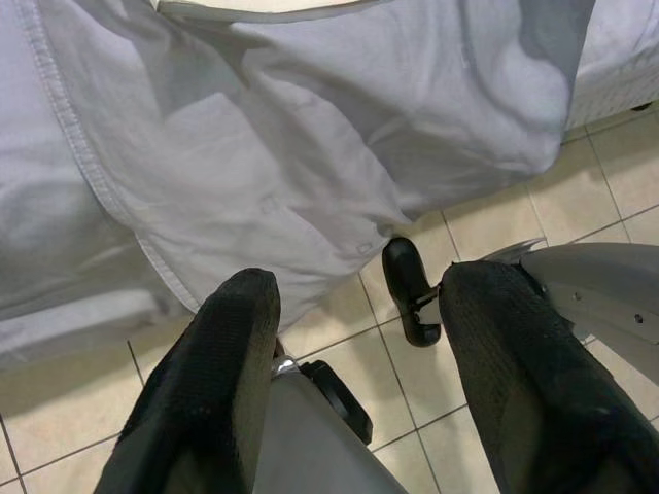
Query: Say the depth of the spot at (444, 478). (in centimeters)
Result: 73.3
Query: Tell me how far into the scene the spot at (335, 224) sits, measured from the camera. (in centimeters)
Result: 23.0
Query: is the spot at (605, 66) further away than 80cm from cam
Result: no
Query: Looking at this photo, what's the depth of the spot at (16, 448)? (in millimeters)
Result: 578
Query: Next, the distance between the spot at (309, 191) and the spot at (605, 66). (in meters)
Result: 0.291
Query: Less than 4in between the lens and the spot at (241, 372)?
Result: yes
